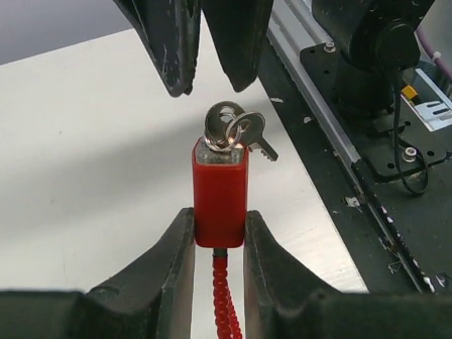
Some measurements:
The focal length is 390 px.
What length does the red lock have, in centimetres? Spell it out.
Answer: three centimetres
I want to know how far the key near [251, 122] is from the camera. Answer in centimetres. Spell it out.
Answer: thirteen centimetres
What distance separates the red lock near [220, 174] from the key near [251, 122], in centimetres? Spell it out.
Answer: two centimetres
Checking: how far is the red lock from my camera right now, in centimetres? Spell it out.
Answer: twelve centimetres
